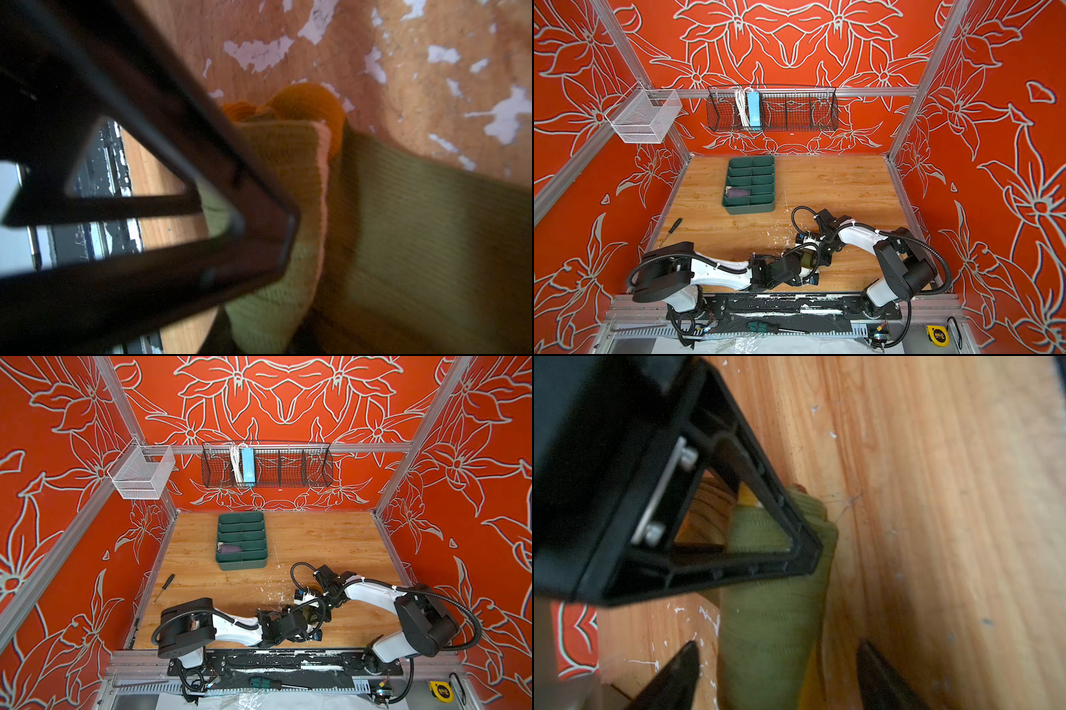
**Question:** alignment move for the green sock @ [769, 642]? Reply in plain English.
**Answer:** Needs 0.001 meters left and 0.011 meters up to point at the green sock @ [769, 642].

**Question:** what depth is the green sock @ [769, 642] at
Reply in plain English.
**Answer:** The camera is 0.087 meters from the green sock @ [769, 642].

